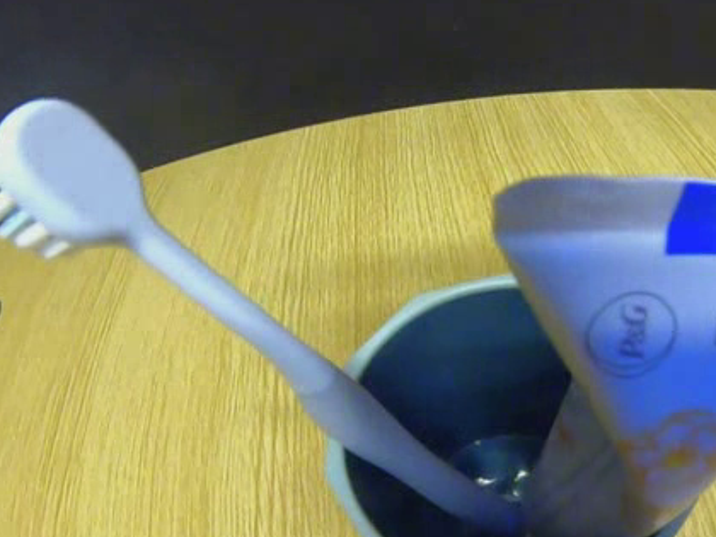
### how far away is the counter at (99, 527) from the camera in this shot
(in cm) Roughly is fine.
26 cm.

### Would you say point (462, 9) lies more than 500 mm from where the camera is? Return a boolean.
False

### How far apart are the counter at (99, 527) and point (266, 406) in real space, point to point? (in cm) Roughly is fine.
13 cm.

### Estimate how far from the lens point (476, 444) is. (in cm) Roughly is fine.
22 cm.

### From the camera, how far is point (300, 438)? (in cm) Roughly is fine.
27 cm.

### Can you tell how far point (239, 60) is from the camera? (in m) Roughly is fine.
0.37 m.

